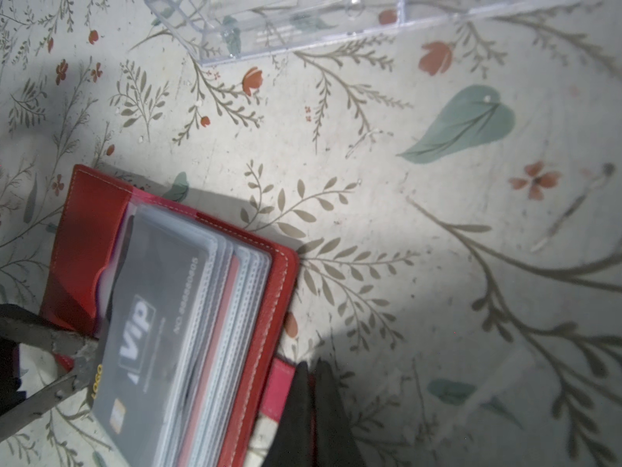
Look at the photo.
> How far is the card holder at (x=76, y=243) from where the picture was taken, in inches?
5.7 inches
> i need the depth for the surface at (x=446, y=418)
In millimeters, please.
81 millimeters
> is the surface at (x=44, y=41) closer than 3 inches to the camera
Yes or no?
No
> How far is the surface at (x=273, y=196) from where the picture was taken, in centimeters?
11.2 centimeters
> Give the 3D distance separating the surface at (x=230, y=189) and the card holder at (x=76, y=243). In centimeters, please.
9.6 centimeters
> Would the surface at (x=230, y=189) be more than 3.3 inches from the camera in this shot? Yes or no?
Yes
